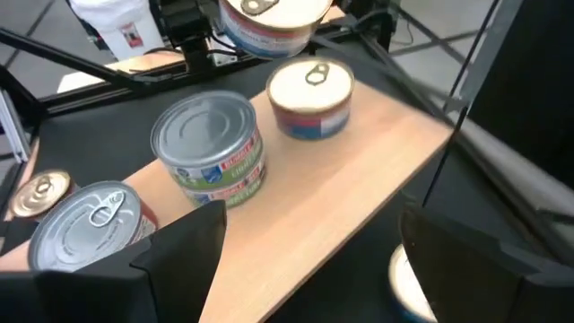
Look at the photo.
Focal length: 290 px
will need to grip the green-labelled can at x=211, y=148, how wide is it 7.8 centimetres
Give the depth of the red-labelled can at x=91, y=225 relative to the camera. 22.6 centimetres
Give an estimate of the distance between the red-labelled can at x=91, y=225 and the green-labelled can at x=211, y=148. 11.6 centimetres
